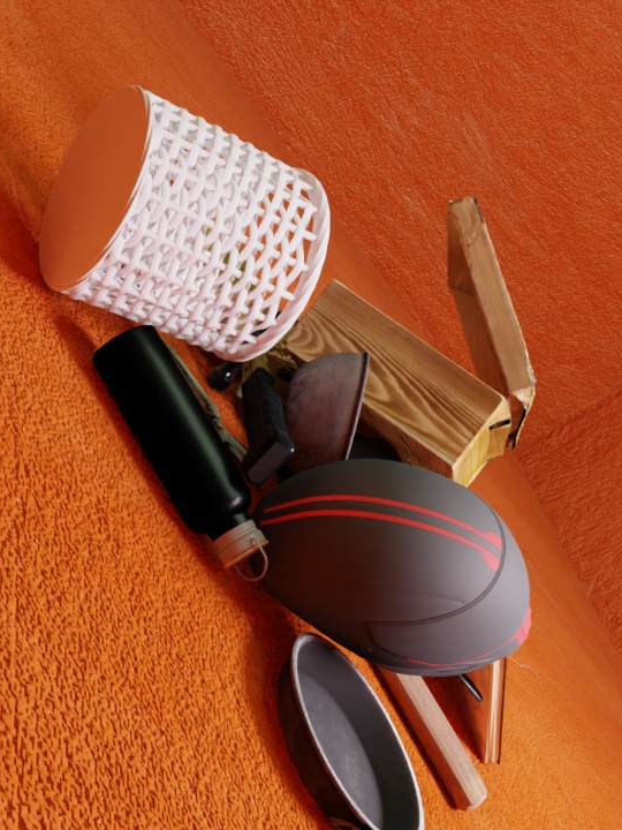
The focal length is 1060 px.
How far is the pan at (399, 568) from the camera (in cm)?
111.1
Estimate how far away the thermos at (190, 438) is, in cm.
88.6
